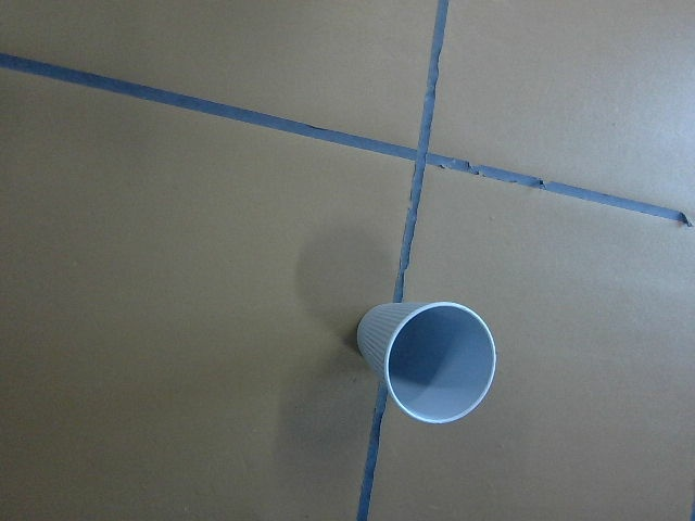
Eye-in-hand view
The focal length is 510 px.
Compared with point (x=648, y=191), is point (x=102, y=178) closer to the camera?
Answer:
yes
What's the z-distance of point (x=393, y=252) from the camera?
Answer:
Roughly 44 centimetres from the viewpoint.
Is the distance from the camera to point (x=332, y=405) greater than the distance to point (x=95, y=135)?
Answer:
yes
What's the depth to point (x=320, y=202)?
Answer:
It's roughly 42 centimetres from the lens.
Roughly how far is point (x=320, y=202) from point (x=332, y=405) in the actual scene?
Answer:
Around 17 centimetres, point to point.
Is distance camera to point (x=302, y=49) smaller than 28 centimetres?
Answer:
no
